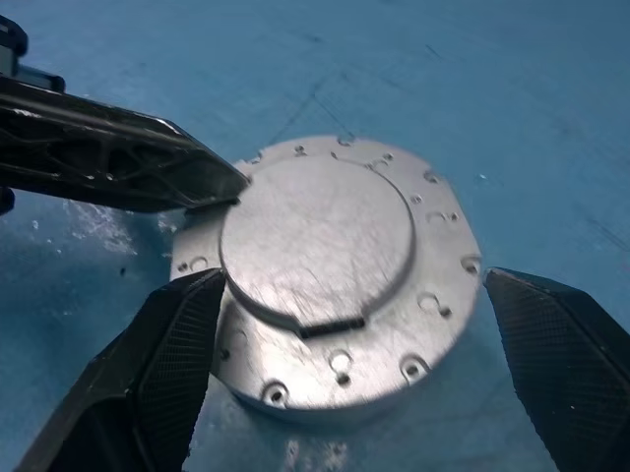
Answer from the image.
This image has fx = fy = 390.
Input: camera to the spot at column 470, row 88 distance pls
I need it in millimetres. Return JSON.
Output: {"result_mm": 206}
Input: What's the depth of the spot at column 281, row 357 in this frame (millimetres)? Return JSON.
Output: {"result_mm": 95}
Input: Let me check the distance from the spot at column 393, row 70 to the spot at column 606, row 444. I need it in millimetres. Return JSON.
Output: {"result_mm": 201}
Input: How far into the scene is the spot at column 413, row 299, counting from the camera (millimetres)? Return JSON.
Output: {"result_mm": 98}
